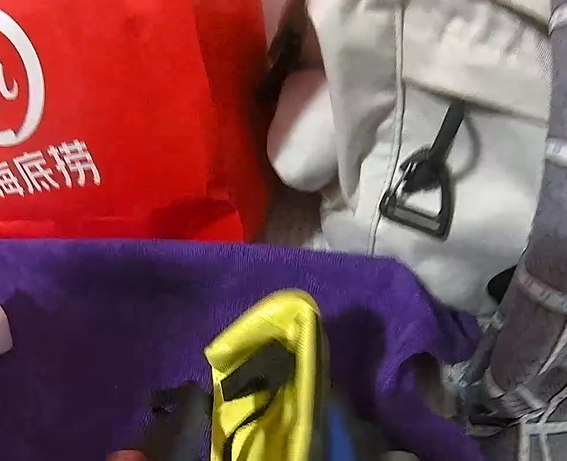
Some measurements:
Of the beige backpack at (418,106) and the towel at (115,322), the camera is closer to the beige backpack.
For the point at (536,173) versus the point at (344,130), closer to the camera is the point at (536,173).
In the real scene, the point at (66,451) and the point at (344,130) are separated by 22 cm, point to point.
From the towel at (115,322) to the point at (536,173) it is 23 cm.
